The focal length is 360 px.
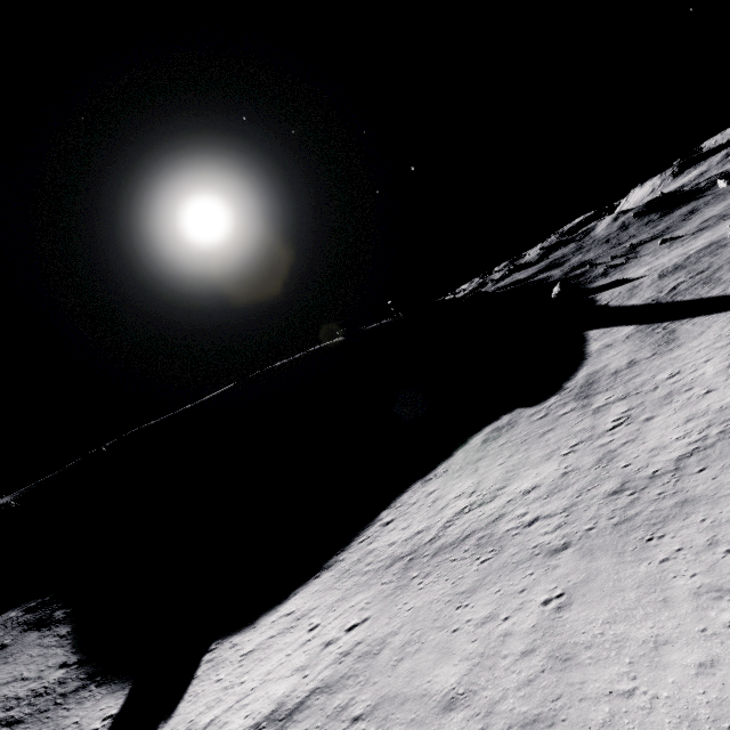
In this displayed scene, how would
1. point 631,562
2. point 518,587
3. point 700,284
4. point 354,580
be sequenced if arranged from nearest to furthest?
point 631,562 → point 518,587 → point 354,580 → point 700,284

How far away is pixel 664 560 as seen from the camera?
10883 millimetres

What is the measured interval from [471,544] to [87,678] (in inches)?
1141

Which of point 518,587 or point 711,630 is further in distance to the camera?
point 518,587

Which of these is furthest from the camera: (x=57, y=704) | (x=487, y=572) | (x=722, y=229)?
(x=722, y=229)

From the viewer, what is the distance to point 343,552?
26.2 m

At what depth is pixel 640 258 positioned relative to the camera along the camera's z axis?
2857 inches

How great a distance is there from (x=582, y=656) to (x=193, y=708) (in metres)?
19.5

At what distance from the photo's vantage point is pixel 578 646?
9773mm

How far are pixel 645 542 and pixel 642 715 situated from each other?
5.68 meters

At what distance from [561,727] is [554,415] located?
2245cm

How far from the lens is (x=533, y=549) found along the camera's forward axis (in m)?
14.7

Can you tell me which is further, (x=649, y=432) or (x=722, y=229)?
(x=722, y=229)

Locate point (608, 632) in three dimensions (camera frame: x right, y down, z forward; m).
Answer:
(6.47, 7.10, 9.70)

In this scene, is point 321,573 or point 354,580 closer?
point 354,580

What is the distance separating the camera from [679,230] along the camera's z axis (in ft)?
257

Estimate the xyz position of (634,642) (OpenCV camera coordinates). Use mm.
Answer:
(6709, 6908, 9078)

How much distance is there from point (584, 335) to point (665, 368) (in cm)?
1939

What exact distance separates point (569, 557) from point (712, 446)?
789 cm

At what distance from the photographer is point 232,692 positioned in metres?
17.9

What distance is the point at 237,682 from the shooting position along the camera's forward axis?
18516 millimetres

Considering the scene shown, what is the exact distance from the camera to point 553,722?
8.36 m

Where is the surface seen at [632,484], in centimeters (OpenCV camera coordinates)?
(1116, 497, 1523)
